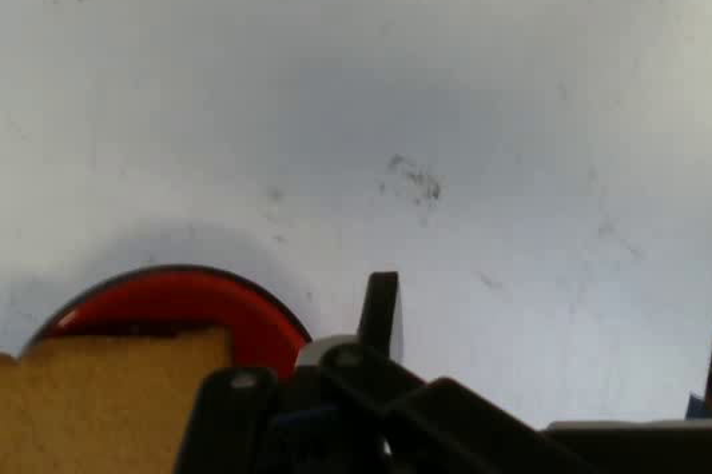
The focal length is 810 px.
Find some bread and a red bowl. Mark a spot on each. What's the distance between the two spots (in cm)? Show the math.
Bread: at (107, 401), depth ≈ 37.6 cm
Red bowl: at (181, 301), depth ≈ 40.4 cm
Difference across the image ≈ 4.8 cm
Depth difference = 40.4 - 37.6 = 2.8 cm
Straight-line distance = √(difference across the image² + depth difference²) = √(4.8² + 2.8²) = 5.6 cm
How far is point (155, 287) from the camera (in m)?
0.402
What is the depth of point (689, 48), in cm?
47.3
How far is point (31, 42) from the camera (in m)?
0.464
